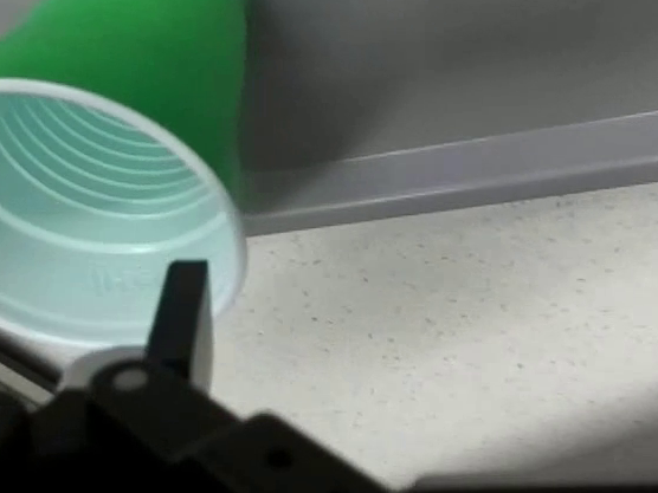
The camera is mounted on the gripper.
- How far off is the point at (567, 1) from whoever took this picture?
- It's 11.1 inches away.
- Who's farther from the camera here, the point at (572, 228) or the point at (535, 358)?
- The point at (535, 358), I'd say.
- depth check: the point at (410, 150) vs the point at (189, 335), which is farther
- I'd go with the point at (410, 150).
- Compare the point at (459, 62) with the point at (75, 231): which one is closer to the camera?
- Closer: the point at (75, 231)
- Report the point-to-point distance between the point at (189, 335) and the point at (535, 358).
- About 12.5 inches.
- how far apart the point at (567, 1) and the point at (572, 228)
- The distance is about 4.2 inches.
